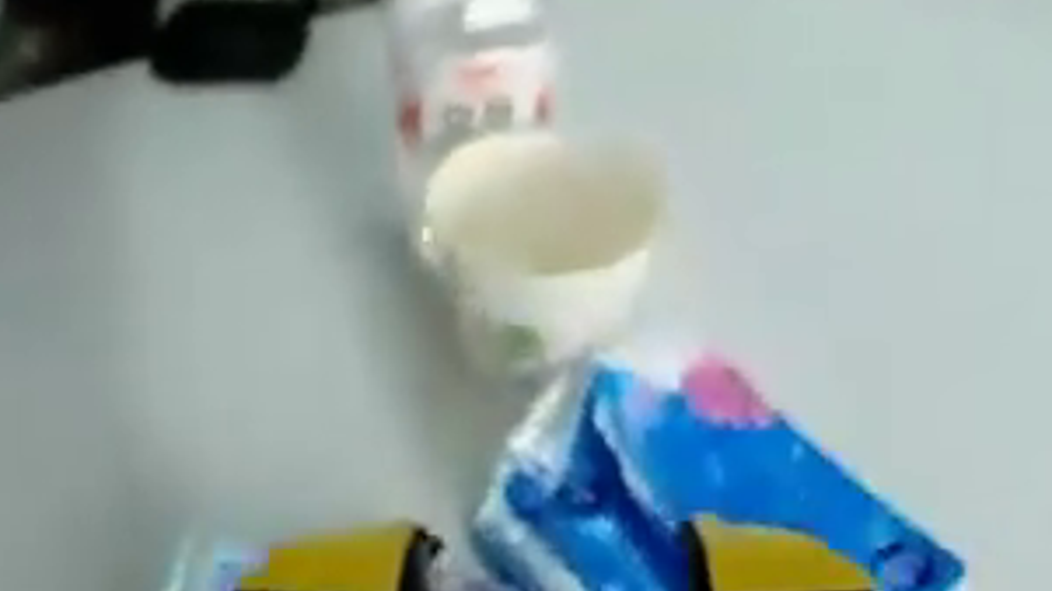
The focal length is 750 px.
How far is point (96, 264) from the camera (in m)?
0.29
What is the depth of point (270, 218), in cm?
31.8
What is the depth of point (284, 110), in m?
0.38
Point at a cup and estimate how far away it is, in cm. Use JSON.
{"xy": [543, 222], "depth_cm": 23.7}
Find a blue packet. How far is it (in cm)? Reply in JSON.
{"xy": [627, 456], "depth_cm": 21.0}
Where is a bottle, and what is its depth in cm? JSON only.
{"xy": [466, 1], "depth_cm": 21.7}
